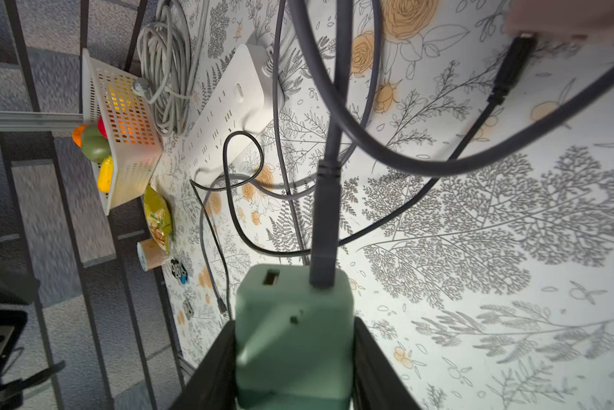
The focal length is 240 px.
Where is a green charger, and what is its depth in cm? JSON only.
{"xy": [295, 321], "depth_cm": 7.9}
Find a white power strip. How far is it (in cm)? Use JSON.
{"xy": [239, 105], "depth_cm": 27.6}
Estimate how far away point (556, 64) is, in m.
0.125
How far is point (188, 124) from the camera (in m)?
0.458
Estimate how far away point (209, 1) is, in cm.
33.9
